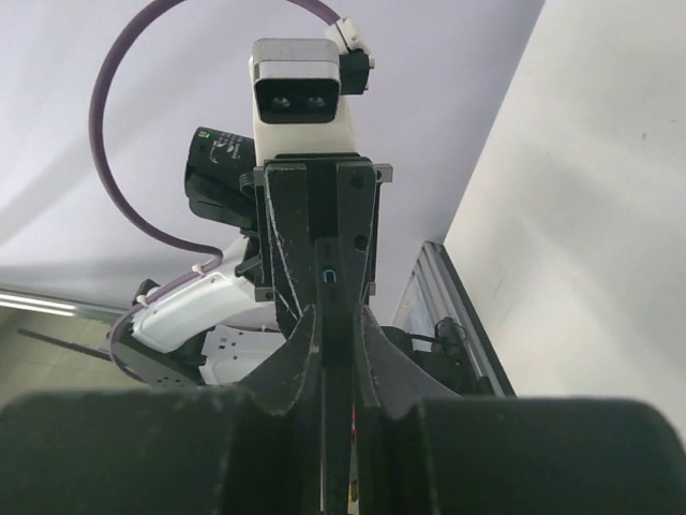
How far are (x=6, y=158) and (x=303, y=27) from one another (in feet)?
1.769

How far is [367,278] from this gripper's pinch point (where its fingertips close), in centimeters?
10.7

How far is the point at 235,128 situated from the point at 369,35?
0.251m

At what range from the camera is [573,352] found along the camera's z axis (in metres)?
0.372

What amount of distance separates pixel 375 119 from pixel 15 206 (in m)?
0.653

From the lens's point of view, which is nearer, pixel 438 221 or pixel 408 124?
pixel 408 124

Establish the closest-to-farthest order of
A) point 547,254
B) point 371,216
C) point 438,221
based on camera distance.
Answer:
1. point 371,216
2. point 547,254
3. point 438,221

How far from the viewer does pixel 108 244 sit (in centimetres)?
78.5

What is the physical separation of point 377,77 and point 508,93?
0.647ft

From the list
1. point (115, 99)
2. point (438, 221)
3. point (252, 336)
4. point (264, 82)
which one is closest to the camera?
point (264, 82)

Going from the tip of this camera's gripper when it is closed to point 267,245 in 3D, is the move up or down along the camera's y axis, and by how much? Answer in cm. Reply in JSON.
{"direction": "up", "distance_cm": 2.9}

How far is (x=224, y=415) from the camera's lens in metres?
0.033

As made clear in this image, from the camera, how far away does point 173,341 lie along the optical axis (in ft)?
1.464

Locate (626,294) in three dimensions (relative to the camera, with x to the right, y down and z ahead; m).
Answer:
(0.223, 0.025, 0.328)

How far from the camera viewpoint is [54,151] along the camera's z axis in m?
0.688

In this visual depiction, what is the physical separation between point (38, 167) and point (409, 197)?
2.111 ft

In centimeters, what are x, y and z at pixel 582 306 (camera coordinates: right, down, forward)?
(21.3, 3.9, 37.2)

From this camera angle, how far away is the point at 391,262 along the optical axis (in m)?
0.838

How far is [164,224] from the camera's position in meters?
0.766

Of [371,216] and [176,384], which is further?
[176,384]

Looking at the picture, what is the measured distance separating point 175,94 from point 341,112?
0.523m

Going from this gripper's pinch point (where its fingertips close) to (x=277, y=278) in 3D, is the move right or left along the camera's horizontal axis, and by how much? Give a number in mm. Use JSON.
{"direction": "left", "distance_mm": 39}

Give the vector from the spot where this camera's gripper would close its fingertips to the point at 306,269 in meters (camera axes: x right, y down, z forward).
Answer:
(-0.018, -0.014, 0.067)

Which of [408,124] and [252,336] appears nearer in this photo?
[252,336]

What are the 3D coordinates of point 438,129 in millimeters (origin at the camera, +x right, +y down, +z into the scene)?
(158, -223, 696)

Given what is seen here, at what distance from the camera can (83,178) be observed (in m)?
0.714

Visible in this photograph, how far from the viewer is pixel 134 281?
83.3 centimetres
